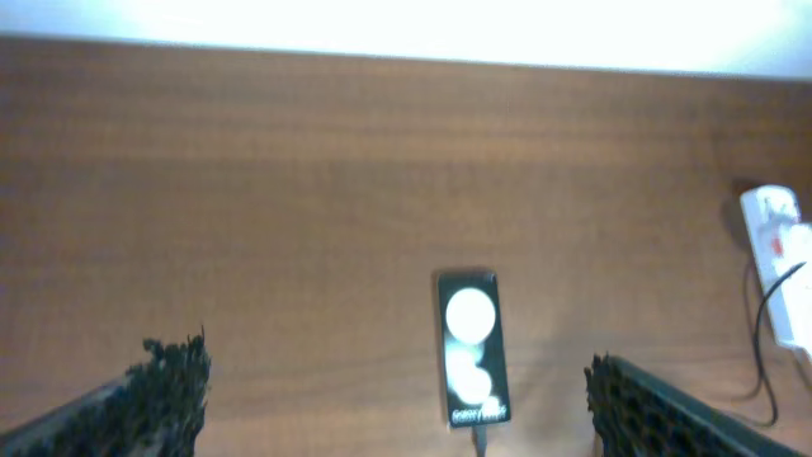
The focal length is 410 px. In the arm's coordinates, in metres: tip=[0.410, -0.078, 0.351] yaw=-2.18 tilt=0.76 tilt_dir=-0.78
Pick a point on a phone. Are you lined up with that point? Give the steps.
Phone: pixel (472, 348)
Spot straight below the gripper: (351, 355)
Gap right in the image ≈ 0.132 m
Gap up in the image ≈ 0.008 m
Image right, in the arm's axes = (cos(yaw), sin(yaw)) = (cos(-2.18), sin(-2.18)) = (-0.572, -0.820)
Image up, in the arm's axes = (-sin(yaw), cos(yaw)) = (0.820, -0.572)
Move = gap right · image right + gap up · image up = 0.132 · (-0.572, -0.820) + 0.008 · (0.820, -0.572) = (-0.069, -0.113) m
Target = tip + move = (0.410, -0.078) + (-0.069, -0.113) = (0.341, -0.191) m
Length of the move = √((-0.069)² + (-0.113)²) = 0.132 m
Lined up (within 0.02 m)? 0.132 ≥ 0.02, so no
